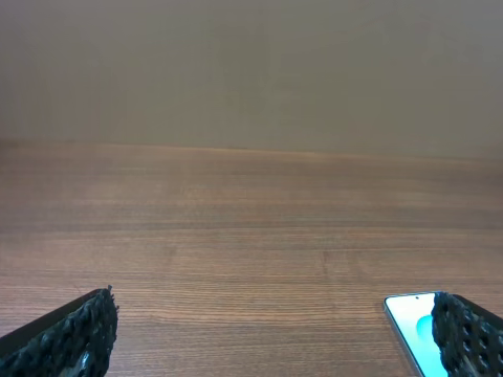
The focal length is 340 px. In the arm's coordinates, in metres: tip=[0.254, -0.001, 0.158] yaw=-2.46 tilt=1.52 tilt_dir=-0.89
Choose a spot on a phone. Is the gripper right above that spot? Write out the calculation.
Phone: at (408, 307)
Where the gripper would land: below the picture
Offset right in the picture ≈ 0.128 m
Offset up in the picture ≈ 0.153 m
Picture right, in the arm's axes = (cos(yaw), sin(yaw)) = (cos(-2.46), sin(-2.46)) = (-0.777, -0.630)
Picture up, in the arm's axes = (-sin(yaw), cos(yaw)) = (0.630, -0.777)
Move = offset right × picture right + offset up × picture up = 0.128 × (-0.777, -0.630) + 0.153 × (0.630, -0.777) = (-0.003, -0.200) m
New position = tip + move = (0.254, -0.001) + (-0.003, -0.200) = (0.251, -0.201) m
Length of the move = √((-0.003)² + (-0.200)²) = 0.200 m
Lined up (within 0.02 m)? 0.200 ≥ 0.02, so no
